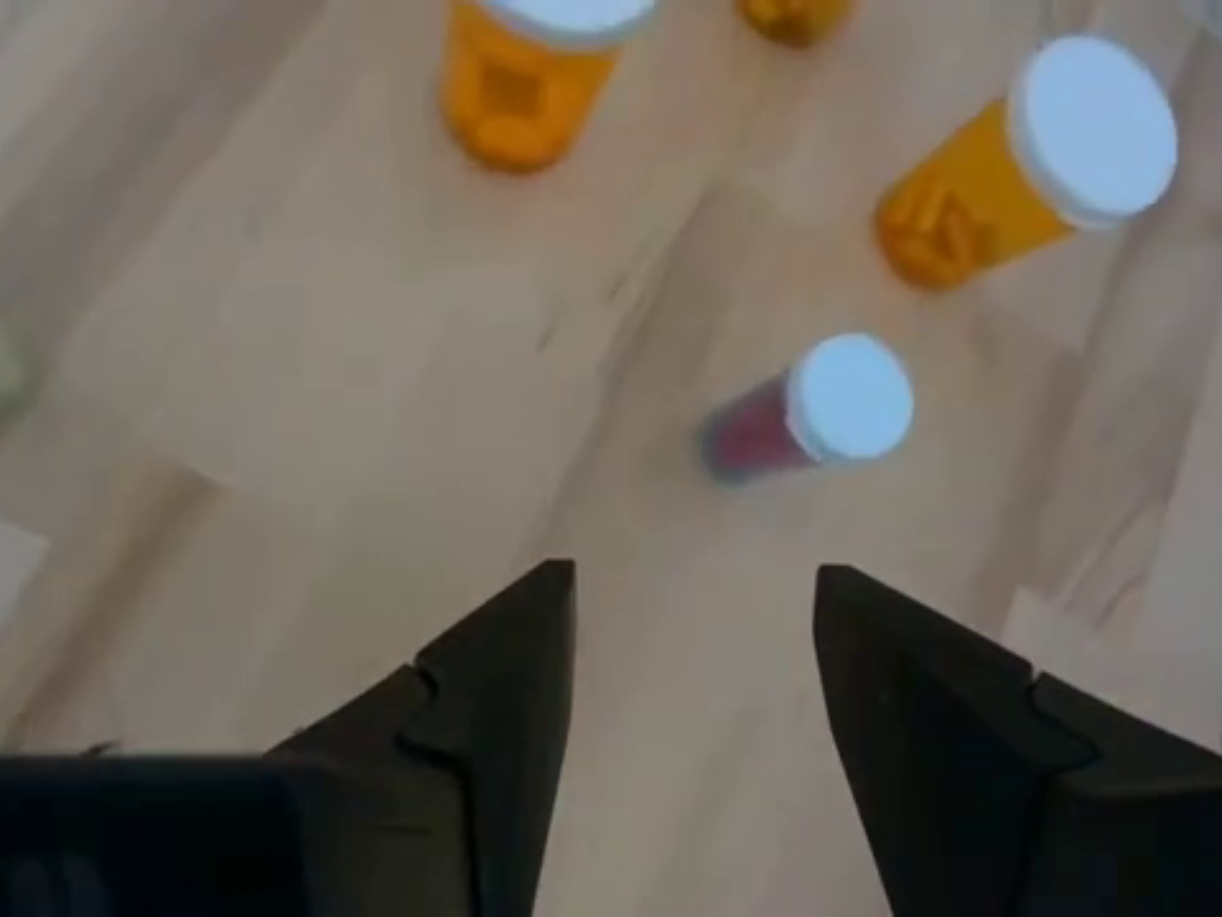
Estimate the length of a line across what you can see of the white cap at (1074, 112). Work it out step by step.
Physical span ≈ 4.8 cm
Edges: (1027, 64), (1160, 198)
Apparent span = √((1160 − 1027)² + (198 − 64)²) = 189 px
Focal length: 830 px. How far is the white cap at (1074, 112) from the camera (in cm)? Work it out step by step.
Distance from the camera = focal length × physical span ÷ apparent span = 830 × 4.8 ÷ 189 = 21.1 cm
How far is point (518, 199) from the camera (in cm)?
22.7
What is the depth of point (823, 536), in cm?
24.1
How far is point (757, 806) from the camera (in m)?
0.227
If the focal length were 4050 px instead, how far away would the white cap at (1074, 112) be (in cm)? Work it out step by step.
Distance from the camera = focal length × physical span ÷ apparent span = 4050 × 4.8 ÷ 189 = 102.9 cm
